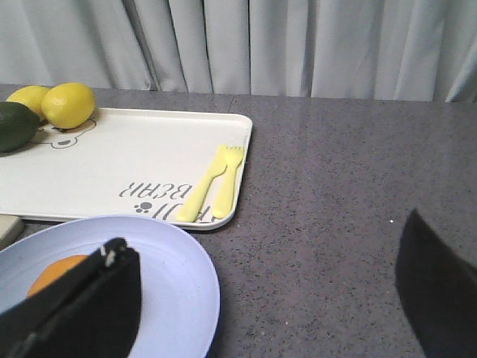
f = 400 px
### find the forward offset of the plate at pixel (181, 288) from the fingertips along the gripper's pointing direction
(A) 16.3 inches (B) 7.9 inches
B

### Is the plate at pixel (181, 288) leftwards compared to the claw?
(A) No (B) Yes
B

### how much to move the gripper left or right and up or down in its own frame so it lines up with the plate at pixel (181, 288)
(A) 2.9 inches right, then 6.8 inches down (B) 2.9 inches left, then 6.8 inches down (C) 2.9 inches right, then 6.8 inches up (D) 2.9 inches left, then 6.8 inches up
B

